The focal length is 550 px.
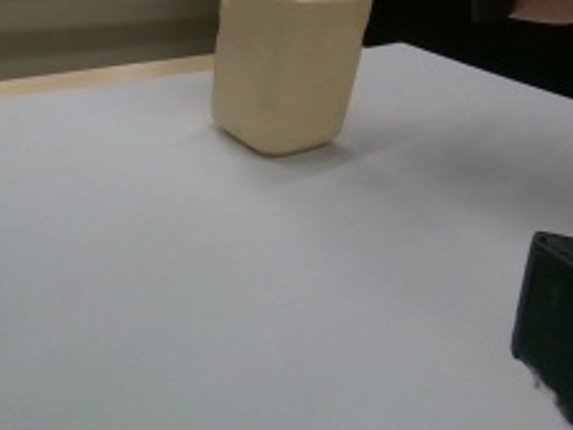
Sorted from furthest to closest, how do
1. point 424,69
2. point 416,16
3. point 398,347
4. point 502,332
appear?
point 416,16, point 424,69, point 502,332, point 398,347

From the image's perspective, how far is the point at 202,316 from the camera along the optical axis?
249 millimetres

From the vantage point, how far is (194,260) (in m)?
0.284

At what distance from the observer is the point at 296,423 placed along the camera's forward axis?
8.31 inches

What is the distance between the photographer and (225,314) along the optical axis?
25.5cm

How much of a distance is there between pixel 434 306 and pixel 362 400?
0.258 feet

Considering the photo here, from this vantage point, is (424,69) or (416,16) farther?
(416,16)

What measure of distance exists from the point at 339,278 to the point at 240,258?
5.2cm

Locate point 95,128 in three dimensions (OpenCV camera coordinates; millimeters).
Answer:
(-143, -65, 399)

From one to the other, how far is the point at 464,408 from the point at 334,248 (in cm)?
11.1

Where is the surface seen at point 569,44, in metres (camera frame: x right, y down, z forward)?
(0.469, -0.288, 1.019)

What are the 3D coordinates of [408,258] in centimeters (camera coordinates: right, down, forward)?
(6.6, 2.4, 32.1)

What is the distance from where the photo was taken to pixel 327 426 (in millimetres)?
213

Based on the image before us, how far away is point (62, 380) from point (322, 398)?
10.3 centimetres

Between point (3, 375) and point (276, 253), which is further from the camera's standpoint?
point (276, 253)

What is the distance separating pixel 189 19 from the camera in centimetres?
183.5

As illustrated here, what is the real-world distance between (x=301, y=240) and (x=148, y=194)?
3.81 inches

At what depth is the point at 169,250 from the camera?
0.941 ft

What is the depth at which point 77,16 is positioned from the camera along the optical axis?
153.9 centimetres

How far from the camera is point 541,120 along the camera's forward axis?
56.0cm

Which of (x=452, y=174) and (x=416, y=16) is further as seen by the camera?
(x=416, y=16)

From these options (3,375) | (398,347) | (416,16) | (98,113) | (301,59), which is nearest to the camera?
(3,375)

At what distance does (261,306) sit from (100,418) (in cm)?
9.5
